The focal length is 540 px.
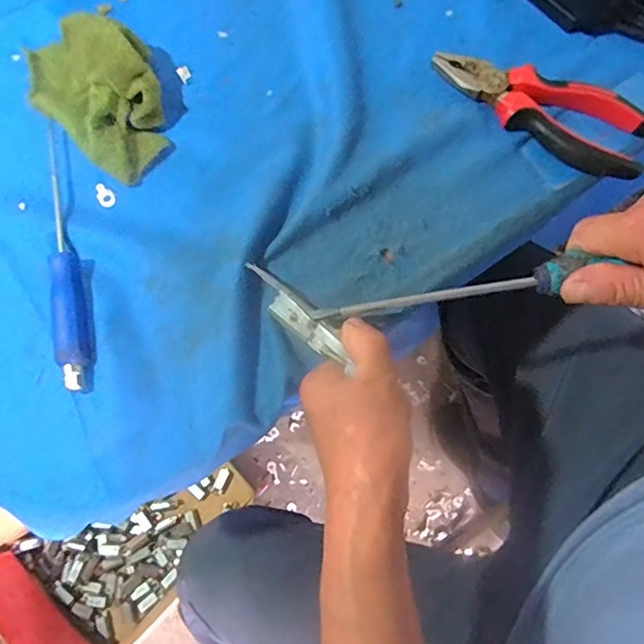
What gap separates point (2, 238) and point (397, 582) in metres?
0.336

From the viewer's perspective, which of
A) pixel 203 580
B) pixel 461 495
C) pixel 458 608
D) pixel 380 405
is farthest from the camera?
pixel 461 495

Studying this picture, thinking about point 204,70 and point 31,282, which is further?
point 204,70

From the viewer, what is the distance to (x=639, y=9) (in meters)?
0.389

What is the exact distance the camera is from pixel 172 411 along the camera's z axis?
1.123 ft

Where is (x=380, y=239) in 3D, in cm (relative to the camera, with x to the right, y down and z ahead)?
(4.0, -5.6, 36.7)

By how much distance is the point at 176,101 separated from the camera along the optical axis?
39.7 centimetres

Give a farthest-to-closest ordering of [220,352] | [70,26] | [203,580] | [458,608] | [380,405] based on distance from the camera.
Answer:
[203,580]
[458,608]
[70,26]
[220,352]
[380,405]

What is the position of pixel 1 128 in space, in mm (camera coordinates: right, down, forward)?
(-234, -141, 394)

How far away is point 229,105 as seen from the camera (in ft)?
1.293

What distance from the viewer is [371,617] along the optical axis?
25.4 cm

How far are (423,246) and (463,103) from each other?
0.371 feet

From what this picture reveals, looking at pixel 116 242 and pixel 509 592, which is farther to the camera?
pixel 509 592

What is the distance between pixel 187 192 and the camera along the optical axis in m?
0.379

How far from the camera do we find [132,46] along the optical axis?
372mm

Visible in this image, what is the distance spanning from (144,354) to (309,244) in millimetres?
129

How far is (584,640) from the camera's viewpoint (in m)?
0.323

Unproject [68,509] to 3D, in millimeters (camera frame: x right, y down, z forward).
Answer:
(-155, 115, 331)

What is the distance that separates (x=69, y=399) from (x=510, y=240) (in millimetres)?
312

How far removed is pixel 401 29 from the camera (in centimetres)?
40.9

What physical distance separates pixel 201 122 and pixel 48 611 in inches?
30.98

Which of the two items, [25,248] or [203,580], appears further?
[203,580]

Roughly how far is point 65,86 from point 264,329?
24.2 centimetres
